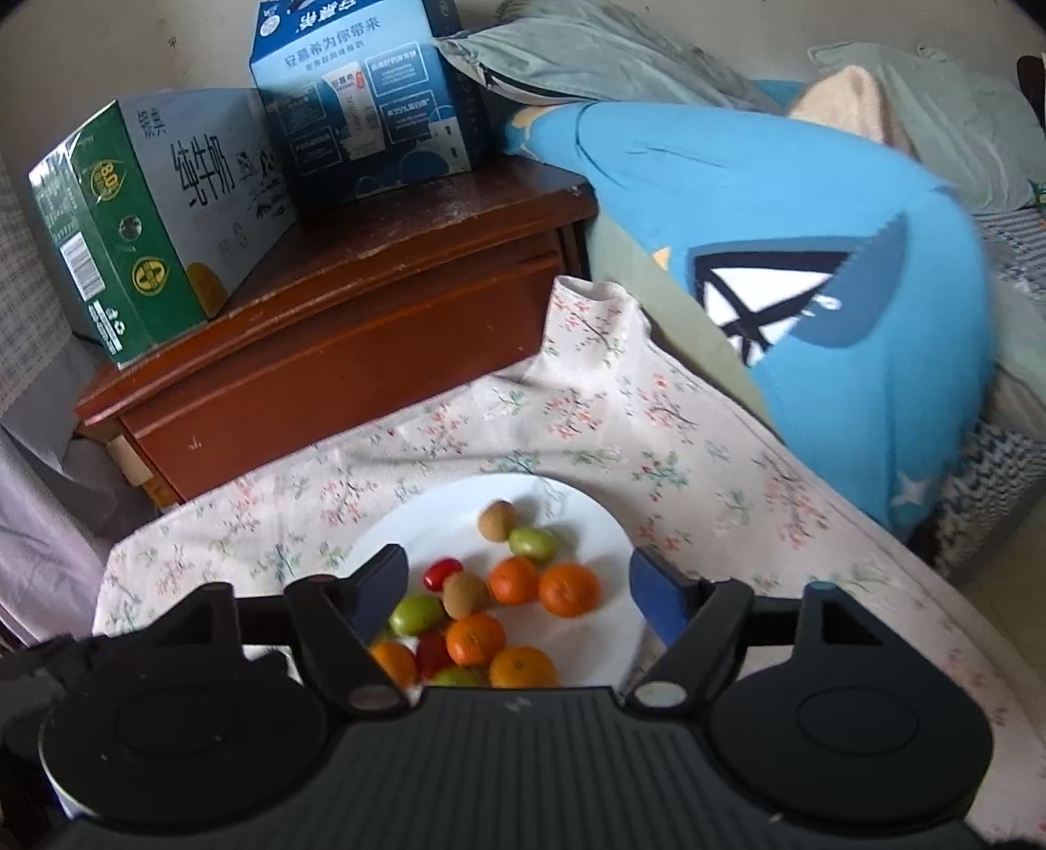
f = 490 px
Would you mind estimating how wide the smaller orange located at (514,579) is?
Around 2.9 centimeters across.
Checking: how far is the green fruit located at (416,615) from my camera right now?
Somewhere near 26.8 centimeters.
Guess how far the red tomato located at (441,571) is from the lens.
It's 29.6 centimeters away.
